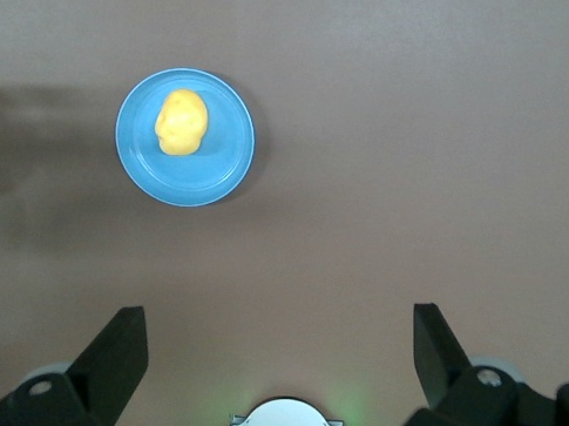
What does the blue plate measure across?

approximately 197 millimeters

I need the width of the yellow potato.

approximately 64 millimeters

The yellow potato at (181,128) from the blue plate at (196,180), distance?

approximately 94 millimeters

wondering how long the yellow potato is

approximately 92 millimeters

